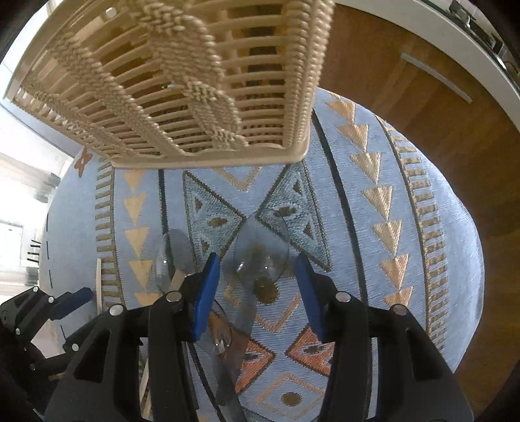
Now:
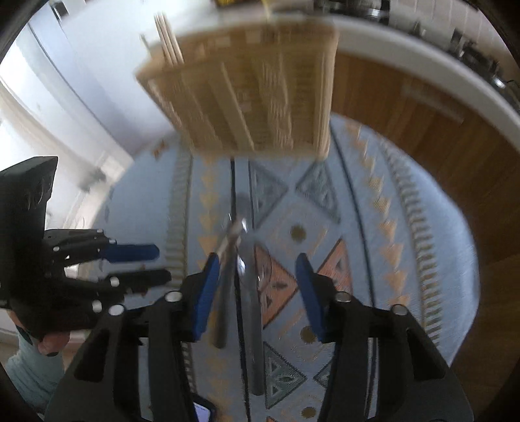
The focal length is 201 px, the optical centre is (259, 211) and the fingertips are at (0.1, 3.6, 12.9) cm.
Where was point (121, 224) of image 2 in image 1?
[56, 268]
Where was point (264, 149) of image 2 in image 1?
[204, 153]
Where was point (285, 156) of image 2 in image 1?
[237, 163]
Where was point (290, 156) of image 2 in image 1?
[244, 162]
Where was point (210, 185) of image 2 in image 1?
[136, 215]
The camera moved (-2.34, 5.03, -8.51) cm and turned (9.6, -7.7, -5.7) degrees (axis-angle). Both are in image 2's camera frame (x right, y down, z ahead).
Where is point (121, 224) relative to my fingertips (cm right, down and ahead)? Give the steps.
Match in image 1: (56, 268)
Lens distortion: too large to triangulate
Depth ~ 25.3 cm
Right of the camera ~ -21.1 cm
Down from the camera ~ 2.0 cm
Offset = (right, down, depth) - fingertips = (-21.1, 2.0, 25.3) - (0.1, 3.6, 12.9) = (-21.2, -1.6, 12.4) cm
Between the fingers? no
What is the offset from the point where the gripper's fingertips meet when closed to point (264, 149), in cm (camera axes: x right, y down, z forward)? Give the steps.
Match in image 1: (204, 153)
Lens distortion: small
Without the rotation = (204, 153) rotated by (-9.6, 7.7, 5.7) degrees = (238, 186)
Parallax in y = 186 - 149 = 37 px
Pixels from centre = 186 - 211 = -25 px
Depth = (focal length * move down - pixels from centre * move ahead) / parallax = (201 * 5.03 - (-25) * (-8.51)) / 37 = (1011.03 - 212.75) / 37 = 798.28 / 37 = 21.6 cm
Right of the camera ~ 0.6 cm
Down from the camera ~ -6.8 cm
Offset = (right, down, depth) - fingertips = (0.6, -6.8, 21.6) - (0.1, 3.6, 12.9) = (0.5, -10.4, 8.7) cm
Between the fingers? no
